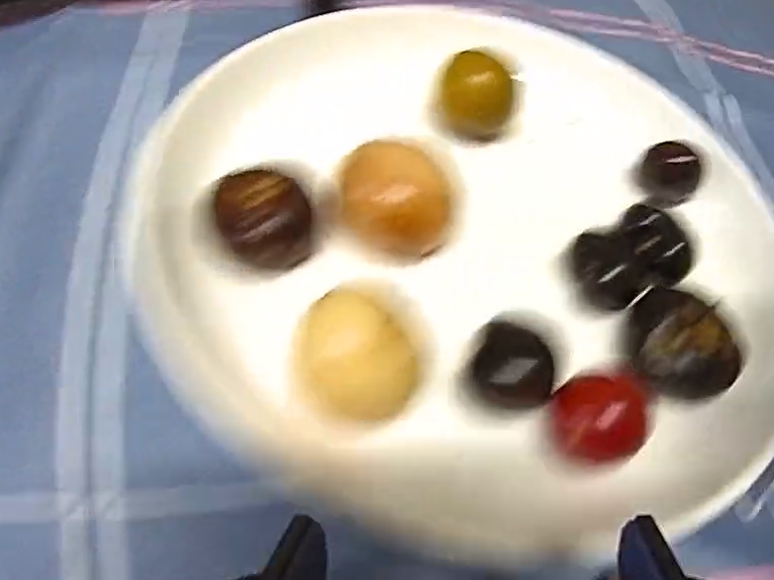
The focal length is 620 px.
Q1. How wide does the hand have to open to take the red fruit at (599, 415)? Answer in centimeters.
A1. 3

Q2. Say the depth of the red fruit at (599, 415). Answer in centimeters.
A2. 18

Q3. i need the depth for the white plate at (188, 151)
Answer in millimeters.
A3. 196

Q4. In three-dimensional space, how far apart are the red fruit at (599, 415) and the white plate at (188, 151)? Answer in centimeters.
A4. 17

